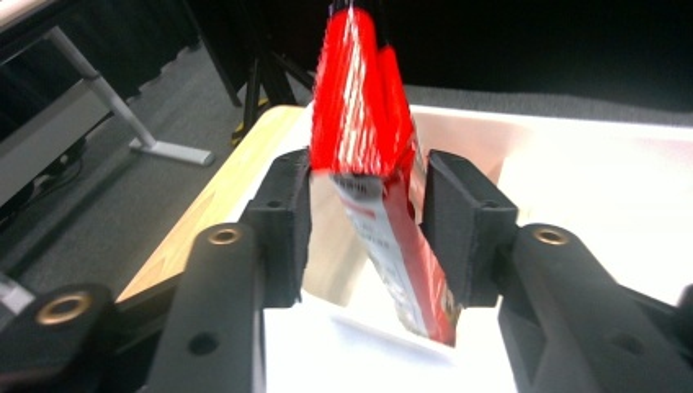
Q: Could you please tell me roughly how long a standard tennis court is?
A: A standard tennis court is about 23.8 metres (78 feet) long.
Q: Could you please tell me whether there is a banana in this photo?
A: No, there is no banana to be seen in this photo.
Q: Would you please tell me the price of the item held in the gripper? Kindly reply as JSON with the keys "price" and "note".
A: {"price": null, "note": "Sorry, the price can't be told from this photo."}
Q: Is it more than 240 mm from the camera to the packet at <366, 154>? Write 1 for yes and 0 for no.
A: 0
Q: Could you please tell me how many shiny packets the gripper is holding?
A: The gripper is holding one shiny packet.
